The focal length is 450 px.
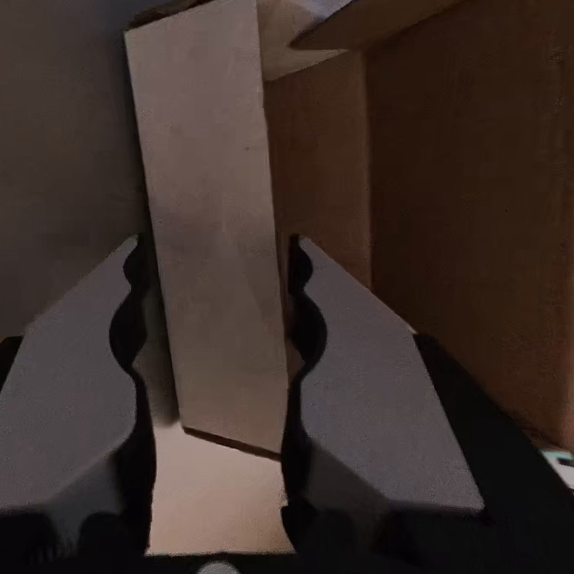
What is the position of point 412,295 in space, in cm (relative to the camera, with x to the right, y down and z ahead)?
(4.8, 0.3, 18.9)

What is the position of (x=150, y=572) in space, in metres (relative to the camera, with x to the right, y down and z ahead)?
(-0.016, 0.033, 0.051)

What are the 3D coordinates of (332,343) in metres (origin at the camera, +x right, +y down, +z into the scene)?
(0.008, 0.011, 0.093)

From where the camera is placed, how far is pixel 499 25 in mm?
140

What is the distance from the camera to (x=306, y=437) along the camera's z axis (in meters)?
0.073

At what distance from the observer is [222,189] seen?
0.136 m

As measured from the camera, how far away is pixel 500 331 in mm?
160

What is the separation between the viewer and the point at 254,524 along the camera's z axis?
24.7 cm

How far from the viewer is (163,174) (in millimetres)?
145

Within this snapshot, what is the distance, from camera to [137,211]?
15.8 centimetres

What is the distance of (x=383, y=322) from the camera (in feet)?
0.328

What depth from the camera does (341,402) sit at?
3.16 inches
